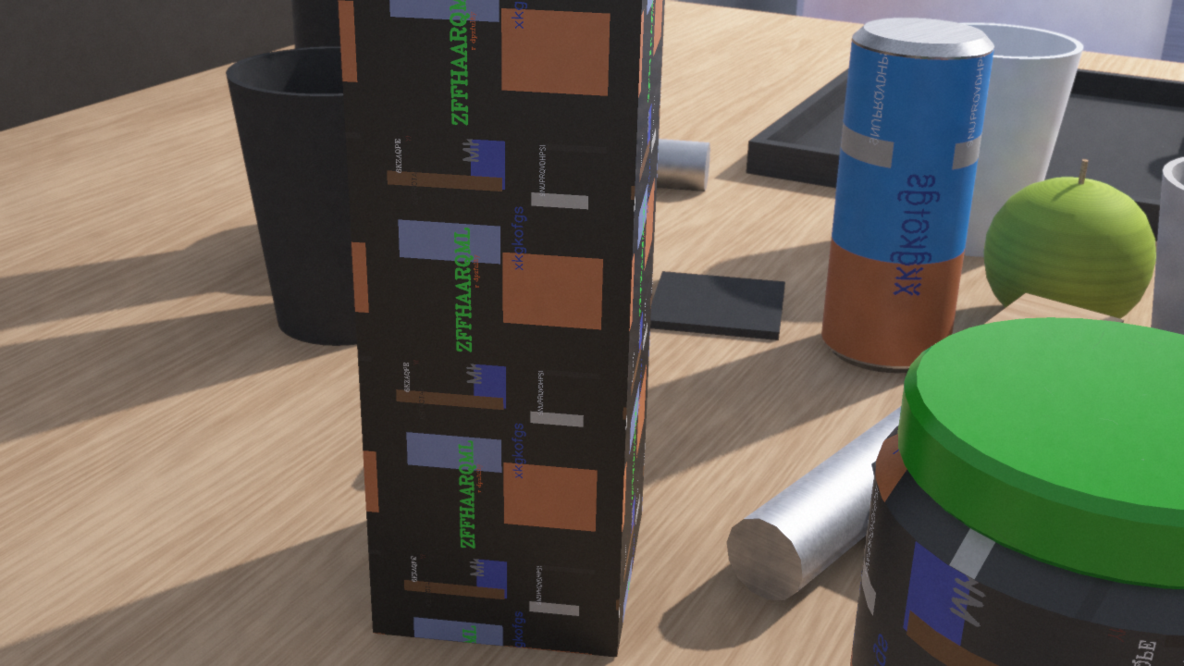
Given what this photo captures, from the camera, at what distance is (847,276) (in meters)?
0.542

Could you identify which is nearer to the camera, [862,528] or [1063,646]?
[1063,646]

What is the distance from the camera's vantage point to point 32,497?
0.452 meters

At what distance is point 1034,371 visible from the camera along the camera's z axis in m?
0.258

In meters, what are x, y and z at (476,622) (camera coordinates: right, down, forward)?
(-0.032, 0.081, 0.383)

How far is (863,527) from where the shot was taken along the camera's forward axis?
422mm

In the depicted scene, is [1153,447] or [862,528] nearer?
[1153,447]

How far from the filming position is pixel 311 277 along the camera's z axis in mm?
547

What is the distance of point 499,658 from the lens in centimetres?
38.1

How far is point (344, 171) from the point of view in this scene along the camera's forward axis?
52.4 cm

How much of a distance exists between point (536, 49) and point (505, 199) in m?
0.038

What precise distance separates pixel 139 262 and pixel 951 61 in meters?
0.380

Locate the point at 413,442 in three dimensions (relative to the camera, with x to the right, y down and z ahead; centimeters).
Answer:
(-4.7, 2.9, 36.1)

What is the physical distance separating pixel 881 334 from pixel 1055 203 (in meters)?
0.097

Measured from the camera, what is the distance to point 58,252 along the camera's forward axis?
650 millimetres

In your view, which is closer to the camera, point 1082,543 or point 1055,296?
point 1082,543

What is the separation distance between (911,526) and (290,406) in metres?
0.321

